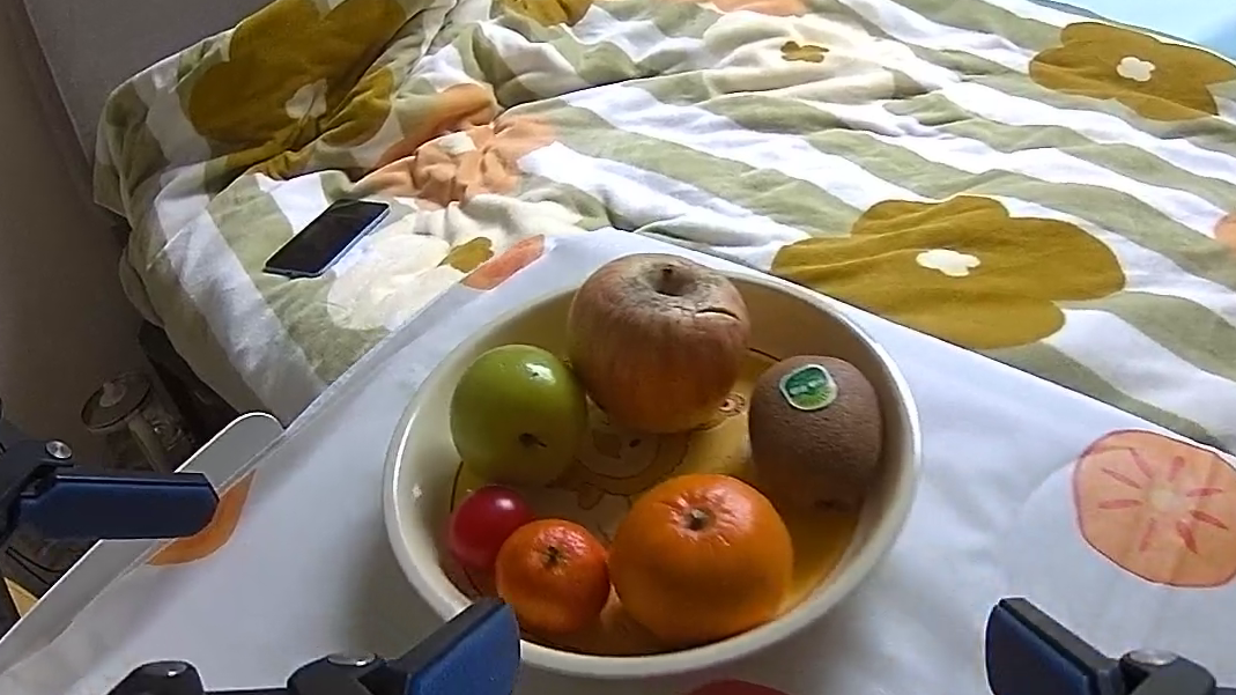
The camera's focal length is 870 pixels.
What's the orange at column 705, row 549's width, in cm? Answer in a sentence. A grasp on the orange at column 705, row 549 requires a jaw opening of about 5.7 centimetres.
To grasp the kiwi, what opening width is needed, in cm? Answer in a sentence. In reality, the kiwi is 4.8 centimetres wide.
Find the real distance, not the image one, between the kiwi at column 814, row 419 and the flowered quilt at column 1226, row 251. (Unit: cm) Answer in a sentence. Going straight from the kiwi at column 814, row 419 to the flowered quilt at column 1226, row 251 covers 63.3 centimetres.
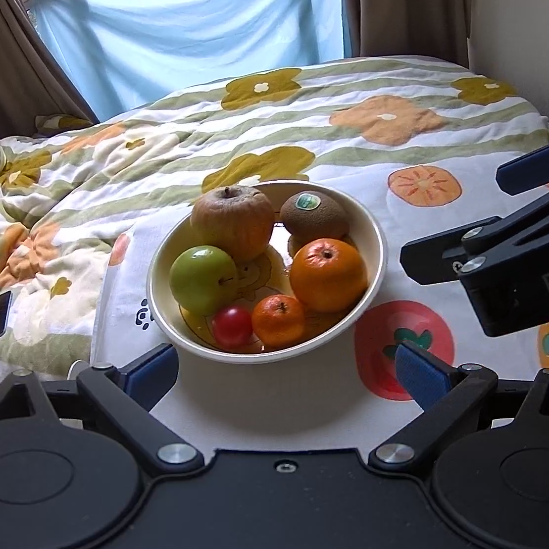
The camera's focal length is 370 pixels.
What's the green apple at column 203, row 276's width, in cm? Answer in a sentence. A grasp on the green apple at column 203, row 276 requires a jaw opening of about 5.3 centimetres.
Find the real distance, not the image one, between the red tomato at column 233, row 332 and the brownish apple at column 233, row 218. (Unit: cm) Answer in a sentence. Going straight from the red tomato at column 233, row 332 to the brownish apple at column 233, row 218 covers 9.1 centimetres.
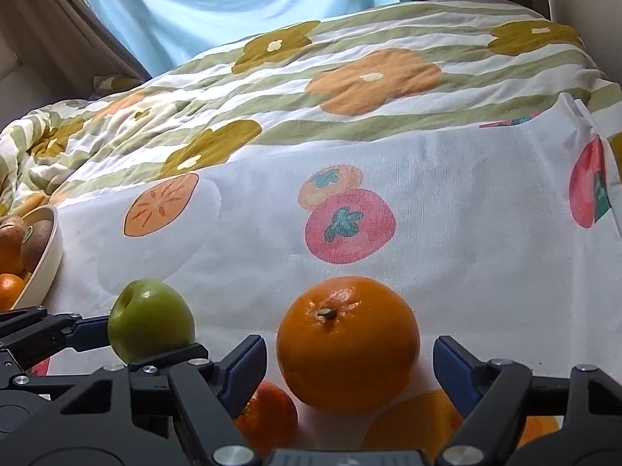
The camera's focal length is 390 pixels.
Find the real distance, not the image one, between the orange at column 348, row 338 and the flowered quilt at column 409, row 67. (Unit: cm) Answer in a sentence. Going straight from the orange at column 348, row 338 to the flowered quilt at column 409, row 67 covers 75.9 centimetres.
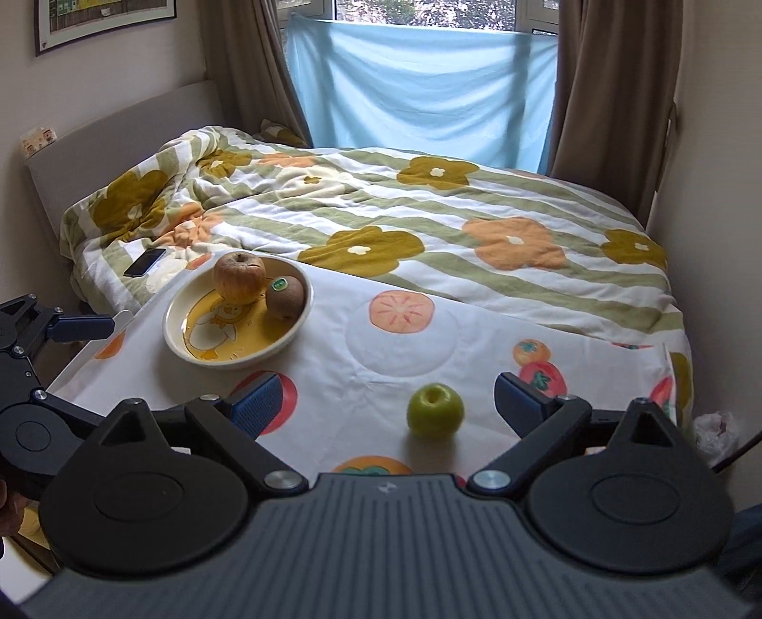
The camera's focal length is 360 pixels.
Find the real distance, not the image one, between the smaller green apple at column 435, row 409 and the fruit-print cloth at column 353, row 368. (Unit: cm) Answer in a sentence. Going straight from the smaller green apple at column 435, row 409 to the fruit-print cloth at column 353, row 368 covers 12.0 centimetres.
